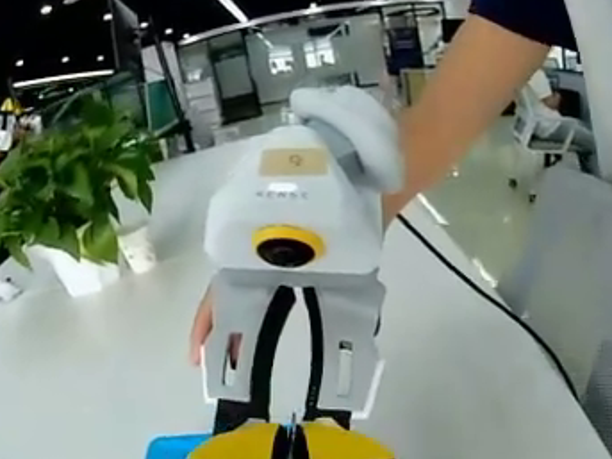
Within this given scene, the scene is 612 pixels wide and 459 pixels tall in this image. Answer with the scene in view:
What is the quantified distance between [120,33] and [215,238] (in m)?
1.661

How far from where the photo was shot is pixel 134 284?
605 mm

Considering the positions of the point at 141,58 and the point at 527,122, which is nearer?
the point at 141,58

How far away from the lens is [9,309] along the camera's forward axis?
607mm

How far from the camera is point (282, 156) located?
0.460ft

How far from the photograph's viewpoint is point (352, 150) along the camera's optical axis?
149 mm

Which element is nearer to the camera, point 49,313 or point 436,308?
point 436,308

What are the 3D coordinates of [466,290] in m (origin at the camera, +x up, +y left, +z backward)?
(-0.071, -0.196, -0.426)

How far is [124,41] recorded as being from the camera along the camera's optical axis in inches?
54.83

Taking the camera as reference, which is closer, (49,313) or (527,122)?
(49,313)

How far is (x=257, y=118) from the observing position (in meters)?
5.442

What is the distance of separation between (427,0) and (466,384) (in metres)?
6.356

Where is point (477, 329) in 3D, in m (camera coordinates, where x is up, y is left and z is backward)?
(-0.103, -0.184, -0.364)

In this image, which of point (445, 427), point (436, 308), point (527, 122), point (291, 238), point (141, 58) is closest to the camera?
point (291, 238)

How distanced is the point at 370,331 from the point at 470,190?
2861 millimetres

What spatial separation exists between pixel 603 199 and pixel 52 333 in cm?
76.4

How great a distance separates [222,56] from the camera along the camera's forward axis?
5.117 m

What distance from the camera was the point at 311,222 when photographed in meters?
0.136

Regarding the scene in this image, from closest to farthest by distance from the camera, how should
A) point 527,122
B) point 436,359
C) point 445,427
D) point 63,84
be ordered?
point 445,427 → point 436,359 → point 527,122 → point 63,84

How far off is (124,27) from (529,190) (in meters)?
2.746

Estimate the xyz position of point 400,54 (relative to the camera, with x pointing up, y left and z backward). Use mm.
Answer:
(2740, -1489, -5343)

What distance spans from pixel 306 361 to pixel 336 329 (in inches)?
8.69

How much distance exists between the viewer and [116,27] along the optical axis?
4.228 feet
